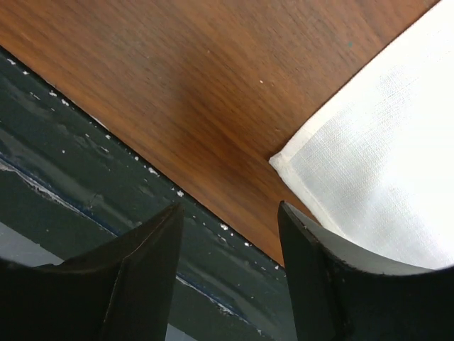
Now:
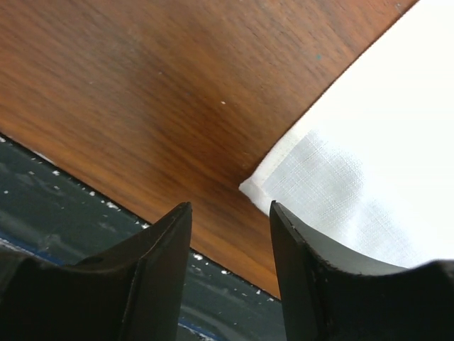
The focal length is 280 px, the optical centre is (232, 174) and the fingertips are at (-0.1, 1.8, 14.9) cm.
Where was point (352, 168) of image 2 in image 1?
[374, 149]
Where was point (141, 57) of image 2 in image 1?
[193, 36]
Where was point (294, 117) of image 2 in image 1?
[323, 99]
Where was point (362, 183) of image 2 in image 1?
[382, 165]
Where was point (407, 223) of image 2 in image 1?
[423, 209]
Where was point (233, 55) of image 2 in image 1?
[273, 38]
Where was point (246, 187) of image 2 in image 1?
[275, 161]
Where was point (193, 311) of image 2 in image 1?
[214, 281]
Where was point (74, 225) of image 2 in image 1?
[117, 187]
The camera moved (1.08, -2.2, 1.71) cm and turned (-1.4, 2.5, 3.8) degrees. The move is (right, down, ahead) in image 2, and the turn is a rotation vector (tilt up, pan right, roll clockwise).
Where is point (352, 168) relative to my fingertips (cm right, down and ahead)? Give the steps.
Same point in image 1: (374, 149)
Lens distortion: small
With the camera's turn undone = (374, 149) rotated by (1.4, -2.5, -3.8) degrees = (357, 134)
Shift in y = 134 - 168 = -34 px
Pixels from centre = 134 - 174 = -40 px
Depth = (focal length * move down - pixels from centre * move ahead) / shift = (280 * (-2.2) - (-40) * 1.71) / (-34) = (-616 - (-68.4)) / (-34) = -547.6 / (-34) = 16.1 cm
Right of the camera = (x - centre x) * depth / focal length = (352 - 232) * 16.1 / 280 = 6.9 cm
Down from the camera = (y - centre y) * depth / focal length = (168 - 174) * 16.1 / 280 = -0.3 cm
From the fingertips = (right, down, depth) - fingertips = (6.9, -0.3, 16.1) - (-0.1, 1.8, 14.9) = (7.0, -2.1, 1.2) cm
Between the fingers? no
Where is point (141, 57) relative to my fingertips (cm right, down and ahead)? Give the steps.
Same point in image 1: (193, 36)
Lens distortion: small
With the camera's turn undone = (193, 36) rotated by (1.4, -2.5, -3.8) degrees = (170, 30)
Shift in x = 170 - 141 = 29 px
Pixels from centre = 170 - 232 = -62 px
Depth = (focal length * move right - pixels from centre * move ahead) / shift = (280 * 1.08 - (-62) * 1.71) / 29 = (302.4 - (-106.02)) / 29 = 408.42 / 29 = 14.1 cm
Right of the camera = (x - centre x) * depth / focal length = (141 - 232) * 14.1 / 280 = -4.6 cm
Down from the camera = (y - centre y) * depth / focal length = (57 - 174) * 14.1 / 280 = -5.9 cm
From the fingertips = (right, down, depth) - fingertips = (-4.6, -5.9, 14.1) - (-0.1, 1.8, 14.9) = (-4.5, -7.7, -0.8) cm
Between the fingers? no
